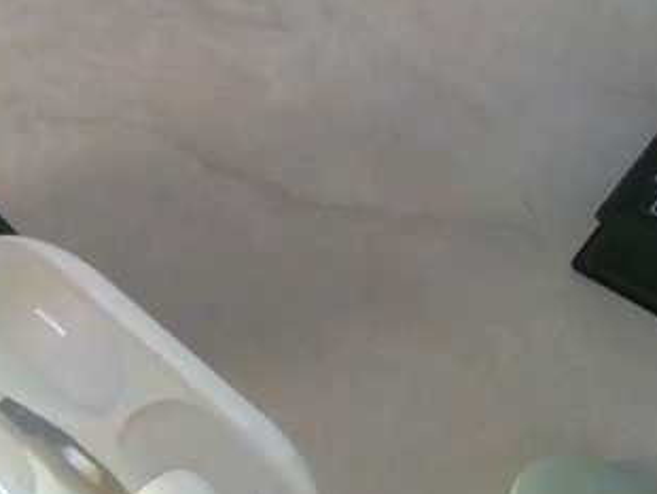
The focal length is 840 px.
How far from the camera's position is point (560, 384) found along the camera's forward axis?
391 mm

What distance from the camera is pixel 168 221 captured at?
1.422 feet

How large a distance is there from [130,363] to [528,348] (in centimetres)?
32.3

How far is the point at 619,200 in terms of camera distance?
0.40 metres

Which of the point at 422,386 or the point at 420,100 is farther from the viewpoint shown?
the point at 420,100

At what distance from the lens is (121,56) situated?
19.98 inches

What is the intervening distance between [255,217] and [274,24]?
15.6 centimetres

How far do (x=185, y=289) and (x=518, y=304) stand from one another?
0.16 m

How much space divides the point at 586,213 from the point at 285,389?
185 millimetres

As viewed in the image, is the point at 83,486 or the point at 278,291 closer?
the point at 83,486

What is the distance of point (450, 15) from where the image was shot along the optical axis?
0.54m

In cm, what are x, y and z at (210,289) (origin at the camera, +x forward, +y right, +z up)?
(41.0, -5.9, -2.1)

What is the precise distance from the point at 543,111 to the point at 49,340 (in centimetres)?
42.9

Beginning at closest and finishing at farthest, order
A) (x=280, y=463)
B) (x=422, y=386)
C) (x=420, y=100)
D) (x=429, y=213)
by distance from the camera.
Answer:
(x=280, y=463) < (x=422, y=386) < (x=429, y=213) < (x=420, y=100)

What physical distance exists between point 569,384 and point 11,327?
0.33m

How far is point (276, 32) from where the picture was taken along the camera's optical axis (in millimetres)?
525

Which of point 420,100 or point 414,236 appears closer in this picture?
point 414,236

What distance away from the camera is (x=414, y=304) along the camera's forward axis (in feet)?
1.35

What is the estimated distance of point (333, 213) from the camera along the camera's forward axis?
44.2 centimetres

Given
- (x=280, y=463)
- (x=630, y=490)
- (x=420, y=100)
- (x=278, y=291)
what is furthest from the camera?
(x=420, y=100)

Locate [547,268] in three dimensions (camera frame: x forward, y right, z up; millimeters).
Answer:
(428, 106, -11)

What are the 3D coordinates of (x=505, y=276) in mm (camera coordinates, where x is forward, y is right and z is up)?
(424, 85, -15)

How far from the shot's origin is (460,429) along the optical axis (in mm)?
375
